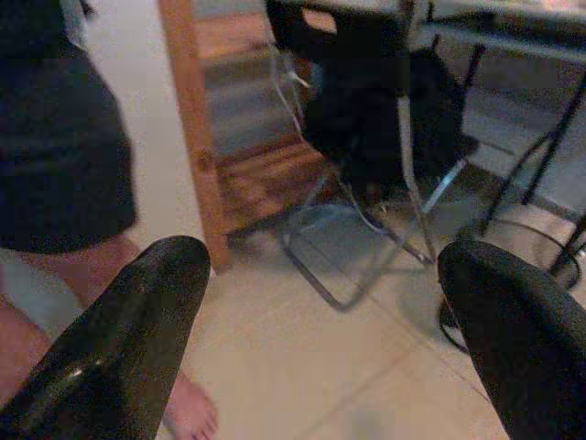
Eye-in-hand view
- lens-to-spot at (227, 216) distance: 42 inches
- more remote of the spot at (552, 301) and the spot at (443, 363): The spot at (443, 363)
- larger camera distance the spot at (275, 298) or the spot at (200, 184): The spot at (275, 298)
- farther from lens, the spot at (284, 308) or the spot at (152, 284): The spot at (284, 308)
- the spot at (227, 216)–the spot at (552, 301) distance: 41 inches
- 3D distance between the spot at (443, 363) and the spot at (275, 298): 18 inches
